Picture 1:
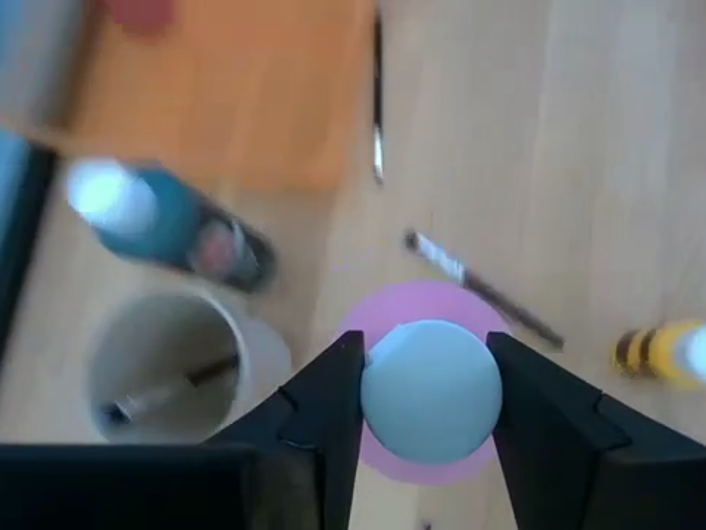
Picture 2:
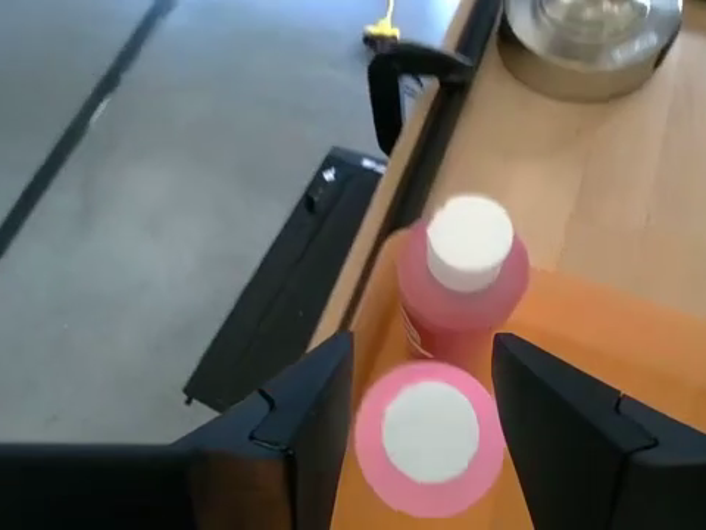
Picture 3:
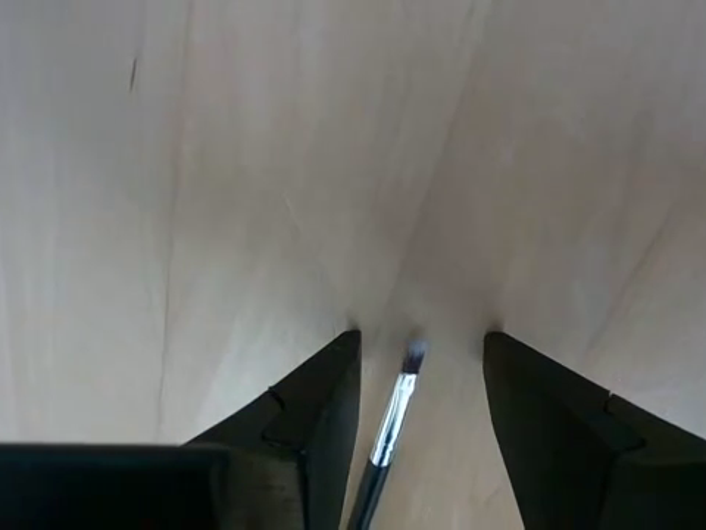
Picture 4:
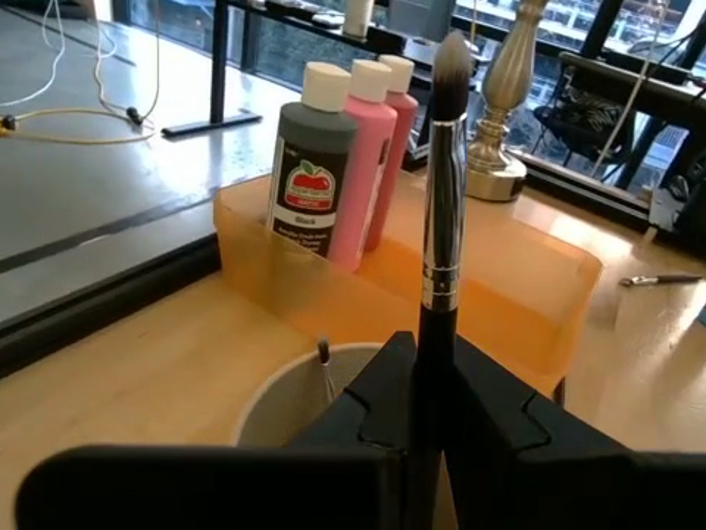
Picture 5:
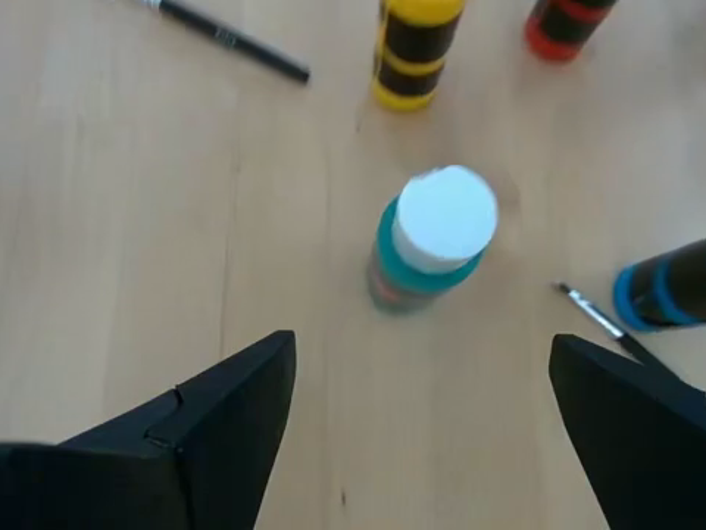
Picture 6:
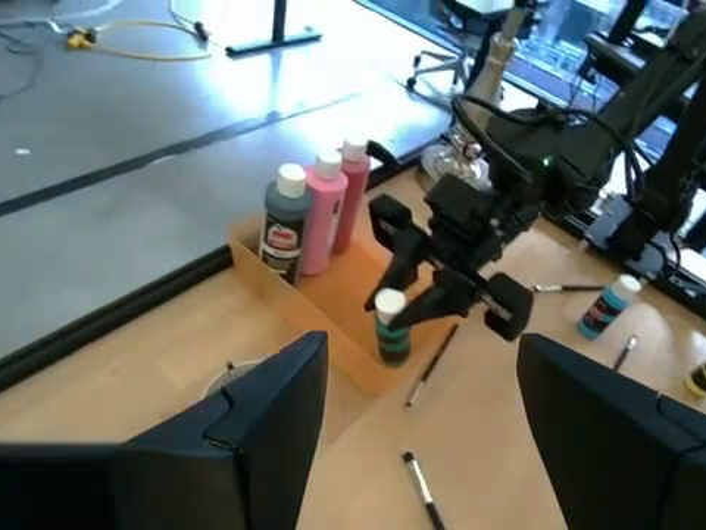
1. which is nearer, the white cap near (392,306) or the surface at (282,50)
the white cap near (392,306)
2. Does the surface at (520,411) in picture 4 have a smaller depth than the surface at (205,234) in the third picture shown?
yes
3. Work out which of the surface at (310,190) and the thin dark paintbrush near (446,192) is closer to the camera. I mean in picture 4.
the thin dark paintbrush near (446,192)
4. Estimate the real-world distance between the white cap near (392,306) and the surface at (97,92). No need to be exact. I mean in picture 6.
approximately 2.40 metres
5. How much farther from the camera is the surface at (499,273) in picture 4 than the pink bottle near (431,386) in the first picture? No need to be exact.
0.33 metres
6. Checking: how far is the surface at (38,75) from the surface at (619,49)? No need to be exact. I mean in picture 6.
approximately 2.43 metres
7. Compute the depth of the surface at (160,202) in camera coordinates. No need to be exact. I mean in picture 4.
approximately 2.11 metres
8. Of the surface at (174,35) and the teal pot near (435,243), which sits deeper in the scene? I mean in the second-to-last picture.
the surface at (174,35)
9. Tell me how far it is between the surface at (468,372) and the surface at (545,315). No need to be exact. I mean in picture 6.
approximately 0.17 metres
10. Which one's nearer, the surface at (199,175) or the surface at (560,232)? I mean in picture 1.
the surface at (560,232)
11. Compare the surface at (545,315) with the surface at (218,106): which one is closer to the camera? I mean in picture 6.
the surface at (545,315)
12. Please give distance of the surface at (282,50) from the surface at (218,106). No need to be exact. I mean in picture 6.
approximately 0.83 metres
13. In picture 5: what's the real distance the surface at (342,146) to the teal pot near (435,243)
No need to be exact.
approximately 0.13 metres
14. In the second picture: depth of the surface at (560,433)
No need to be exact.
approximately 0.07 metres
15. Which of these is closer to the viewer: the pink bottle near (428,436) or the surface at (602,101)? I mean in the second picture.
the pink bottle near (428,436)
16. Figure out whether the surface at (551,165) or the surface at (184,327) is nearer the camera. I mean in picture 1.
the surface at (184,327)
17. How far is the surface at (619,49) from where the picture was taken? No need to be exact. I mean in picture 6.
approximately 1.11 metres
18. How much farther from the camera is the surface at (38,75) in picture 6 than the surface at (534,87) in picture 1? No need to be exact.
1.93 metres
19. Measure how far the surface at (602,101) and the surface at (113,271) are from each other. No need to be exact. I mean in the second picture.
approximately 1.34 metres
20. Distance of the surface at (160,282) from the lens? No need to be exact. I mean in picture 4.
approximately 0.33 metres
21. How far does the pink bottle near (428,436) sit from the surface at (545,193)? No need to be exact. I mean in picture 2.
approximately 0.25 metres
